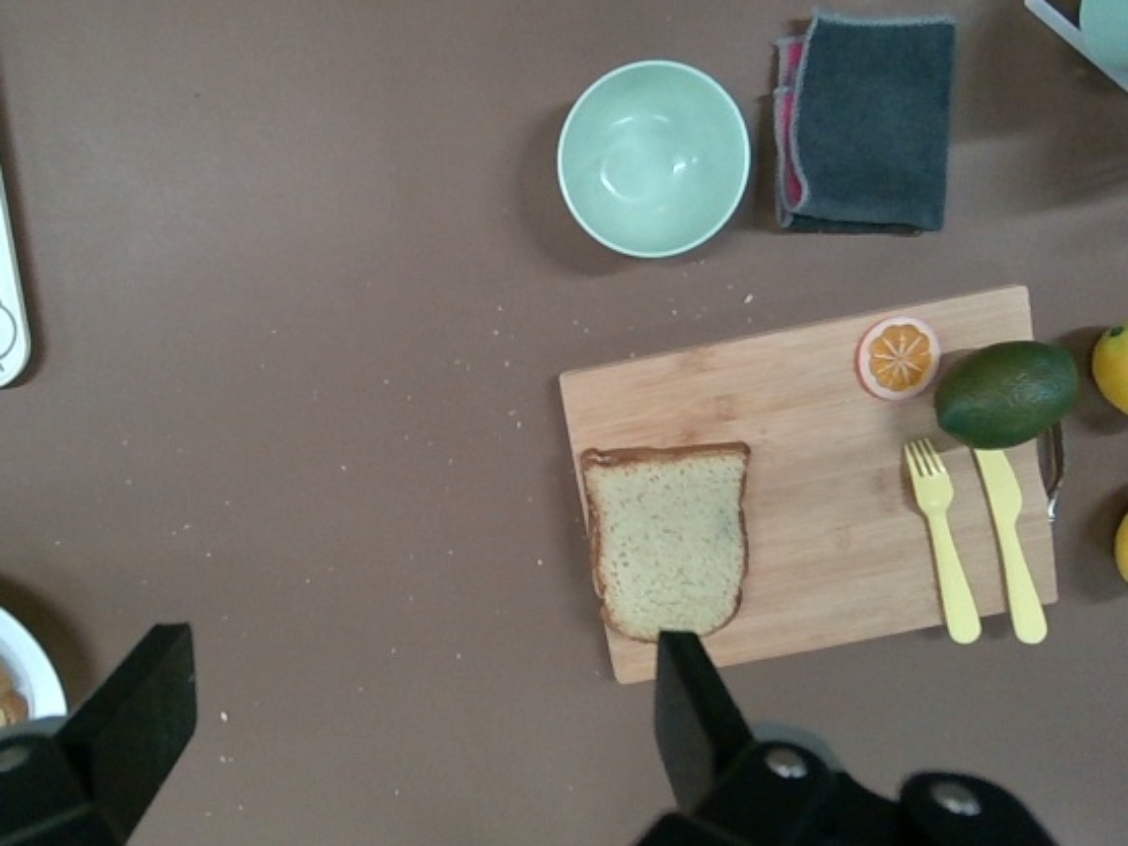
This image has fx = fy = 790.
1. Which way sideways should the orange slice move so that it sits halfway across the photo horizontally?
Left
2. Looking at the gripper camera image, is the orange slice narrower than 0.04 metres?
No
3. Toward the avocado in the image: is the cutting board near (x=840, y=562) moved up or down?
Up
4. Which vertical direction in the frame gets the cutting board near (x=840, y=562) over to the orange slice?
Up
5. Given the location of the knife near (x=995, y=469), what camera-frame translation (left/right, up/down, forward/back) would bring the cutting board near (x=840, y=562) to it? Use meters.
0.102 metres to the right, 0.070 metres up, 0.017 metres back
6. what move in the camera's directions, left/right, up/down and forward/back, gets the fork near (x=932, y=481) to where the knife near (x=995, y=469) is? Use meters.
0.048 metres to the right, 0.008 metres up, 0.004 metres forward
